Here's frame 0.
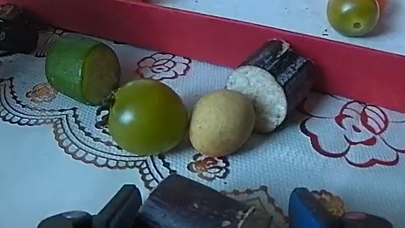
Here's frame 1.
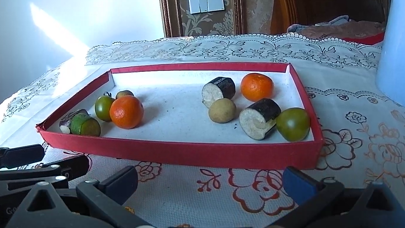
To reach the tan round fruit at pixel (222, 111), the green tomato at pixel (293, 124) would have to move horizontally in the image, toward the left.
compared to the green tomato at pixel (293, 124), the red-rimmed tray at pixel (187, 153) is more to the left in this shot.
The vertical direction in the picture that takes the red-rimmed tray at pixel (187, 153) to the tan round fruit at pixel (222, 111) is up.
